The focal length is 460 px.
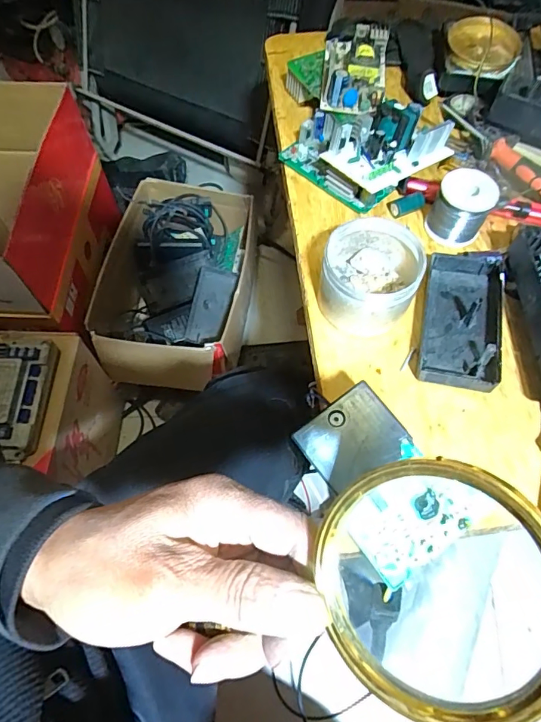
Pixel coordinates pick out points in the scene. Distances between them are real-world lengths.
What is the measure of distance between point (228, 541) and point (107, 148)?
122.6cm

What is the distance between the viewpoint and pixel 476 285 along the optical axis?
43.2 cm

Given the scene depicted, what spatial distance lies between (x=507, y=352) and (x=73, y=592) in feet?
1.231

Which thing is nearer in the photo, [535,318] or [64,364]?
[535,318]

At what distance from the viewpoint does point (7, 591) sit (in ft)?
0.649

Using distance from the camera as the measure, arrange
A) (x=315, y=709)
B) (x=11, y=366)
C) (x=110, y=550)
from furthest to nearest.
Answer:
(x=315, y=709) → (x=11, y=366) → (x=110, y=550)

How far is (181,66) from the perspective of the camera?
93.8 cm

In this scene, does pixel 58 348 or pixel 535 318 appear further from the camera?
pixel 58 348

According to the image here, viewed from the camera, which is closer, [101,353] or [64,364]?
[64,364]

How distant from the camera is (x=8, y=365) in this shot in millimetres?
631

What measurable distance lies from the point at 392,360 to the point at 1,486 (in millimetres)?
303

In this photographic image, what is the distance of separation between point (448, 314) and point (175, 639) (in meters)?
0.340

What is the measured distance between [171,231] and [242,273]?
219 mm

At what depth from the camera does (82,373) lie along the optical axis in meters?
0.718

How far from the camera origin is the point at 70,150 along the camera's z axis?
93.9 centimetres

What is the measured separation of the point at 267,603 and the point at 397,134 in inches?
17.74

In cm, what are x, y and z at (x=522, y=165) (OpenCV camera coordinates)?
(25.7, -20.0, 46.9)

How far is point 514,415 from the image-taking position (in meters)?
0.382

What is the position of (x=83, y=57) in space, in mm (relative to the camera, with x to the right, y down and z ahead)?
(-418, -676, 1025)

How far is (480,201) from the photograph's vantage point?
16.82 inches

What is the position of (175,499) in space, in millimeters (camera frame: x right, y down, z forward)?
(-42, 61, 204)

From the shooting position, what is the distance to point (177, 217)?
97.6cm

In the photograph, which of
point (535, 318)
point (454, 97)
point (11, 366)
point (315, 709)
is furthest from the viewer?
point (315, 709)
